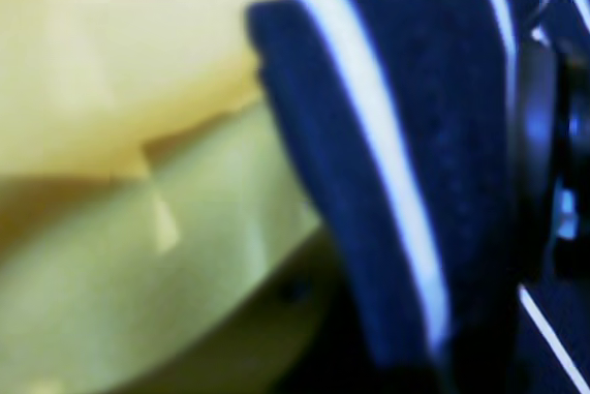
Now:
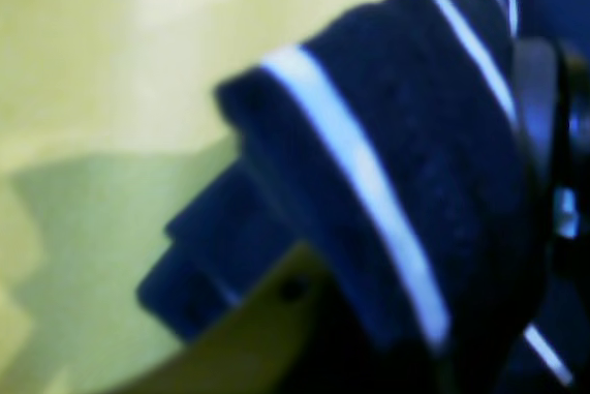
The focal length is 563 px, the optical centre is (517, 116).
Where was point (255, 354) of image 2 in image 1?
on the gripper
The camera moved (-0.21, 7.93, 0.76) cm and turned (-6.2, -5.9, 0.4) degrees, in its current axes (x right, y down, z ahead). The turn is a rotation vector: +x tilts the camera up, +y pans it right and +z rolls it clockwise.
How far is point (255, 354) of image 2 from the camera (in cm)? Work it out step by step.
In image 1: it moves with the camera, so can't triangulate
Estimated depth ≈ 5.8 cm
